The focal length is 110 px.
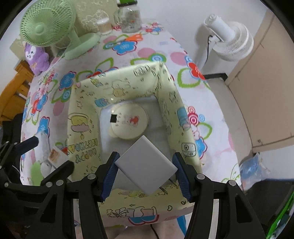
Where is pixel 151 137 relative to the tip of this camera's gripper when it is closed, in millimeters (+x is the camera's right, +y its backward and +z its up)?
(8, -83, 15)

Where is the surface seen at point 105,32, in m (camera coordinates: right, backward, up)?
(-0.176, -0.342, 0.405)

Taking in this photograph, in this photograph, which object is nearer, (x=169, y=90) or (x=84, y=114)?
(x=169, y=90)

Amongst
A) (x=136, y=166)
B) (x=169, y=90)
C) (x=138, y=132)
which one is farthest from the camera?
(x=138, y=132)

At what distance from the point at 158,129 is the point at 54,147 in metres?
0.257

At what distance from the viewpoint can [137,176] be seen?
0.093 m

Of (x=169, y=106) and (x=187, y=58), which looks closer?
(x=169, y=106)

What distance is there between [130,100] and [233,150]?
0.842ft

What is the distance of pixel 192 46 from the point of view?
1.957ft

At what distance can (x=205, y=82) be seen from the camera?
24.8 centimetres

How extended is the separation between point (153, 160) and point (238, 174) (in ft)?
0.784

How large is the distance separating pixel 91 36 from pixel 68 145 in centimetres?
47.2

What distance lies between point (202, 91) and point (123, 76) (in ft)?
0.620

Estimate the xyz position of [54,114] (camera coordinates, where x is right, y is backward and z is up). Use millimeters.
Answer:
(-278, -256, 33)

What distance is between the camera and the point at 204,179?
0.225 ft

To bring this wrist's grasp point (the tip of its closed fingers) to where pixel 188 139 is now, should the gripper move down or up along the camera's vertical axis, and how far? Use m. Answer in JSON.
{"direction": "up", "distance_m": 0.022}

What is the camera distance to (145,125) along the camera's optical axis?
0.205 m

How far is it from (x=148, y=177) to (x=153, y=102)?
0.542 feet

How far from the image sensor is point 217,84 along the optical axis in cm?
106.1

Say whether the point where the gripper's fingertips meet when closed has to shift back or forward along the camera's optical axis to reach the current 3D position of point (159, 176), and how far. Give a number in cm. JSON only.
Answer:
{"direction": "back", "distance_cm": 3.7}

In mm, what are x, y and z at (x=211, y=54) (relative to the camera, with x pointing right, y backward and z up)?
(561, -710, 607)

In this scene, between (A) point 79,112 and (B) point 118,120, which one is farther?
(B) point 118,120

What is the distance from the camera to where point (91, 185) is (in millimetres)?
65

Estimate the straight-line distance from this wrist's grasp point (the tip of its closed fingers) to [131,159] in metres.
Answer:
0.036

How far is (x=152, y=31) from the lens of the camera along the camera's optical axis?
0.326 metres

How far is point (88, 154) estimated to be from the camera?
0.516 ft

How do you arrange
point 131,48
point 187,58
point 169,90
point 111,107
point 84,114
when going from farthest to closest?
point 131,48, point 187,58, point 111,107, point 84,114, point 169,90
